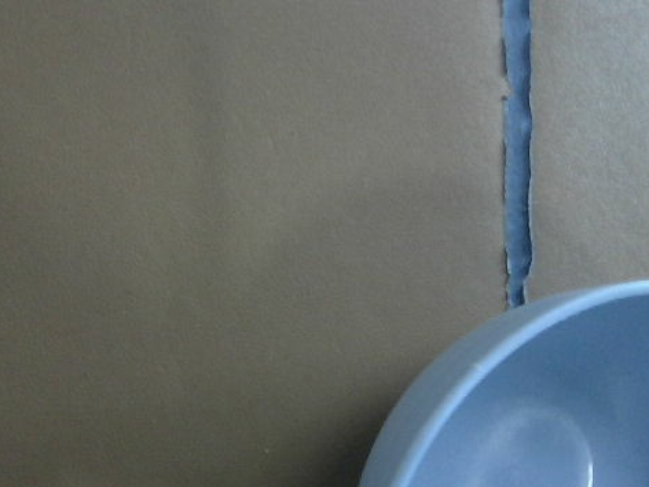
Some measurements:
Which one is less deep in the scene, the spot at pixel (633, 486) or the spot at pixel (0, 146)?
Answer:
the spot at pixel (0, 146)
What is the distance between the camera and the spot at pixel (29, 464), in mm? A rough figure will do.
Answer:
161 mm
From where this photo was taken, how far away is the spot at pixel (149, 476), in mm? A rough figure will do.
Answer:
169 mm
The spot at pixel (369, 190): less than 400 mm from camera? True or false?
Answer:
true
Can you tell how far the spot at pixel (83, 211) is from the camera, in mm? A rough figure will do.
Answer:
162 mm
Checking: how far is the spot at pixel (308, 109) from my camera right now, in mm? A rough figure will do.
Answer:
175 mm
